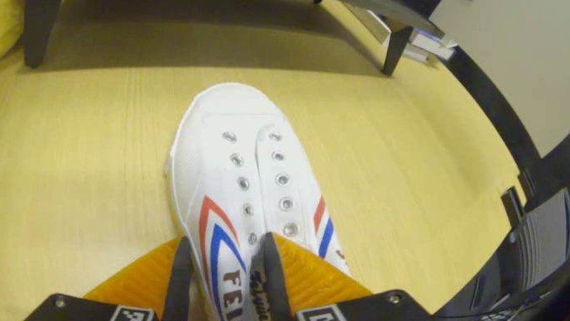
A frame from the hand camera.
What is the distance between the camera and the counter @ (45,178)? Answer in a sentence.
The counter @ (45,178) sits about 12.7cm away.

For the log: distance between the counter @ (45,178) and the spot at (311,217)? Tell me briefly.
Straight line: 18.0cm.

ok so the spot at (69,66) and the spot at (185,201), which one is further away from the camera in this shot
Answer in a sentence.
It's the spot at (69,66).

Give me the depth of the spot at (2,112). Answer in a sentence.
It's 12.1cm away.

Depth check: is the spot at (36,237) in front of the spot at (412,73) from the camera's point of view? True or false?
True

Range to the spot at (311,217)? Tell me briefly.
Looks like 15.1cm.

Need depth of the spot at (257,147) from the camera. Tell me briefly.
Looks like 16.3cm.

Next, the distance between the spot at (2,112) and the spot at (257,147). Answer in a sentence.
That's roughly 22.2cm.

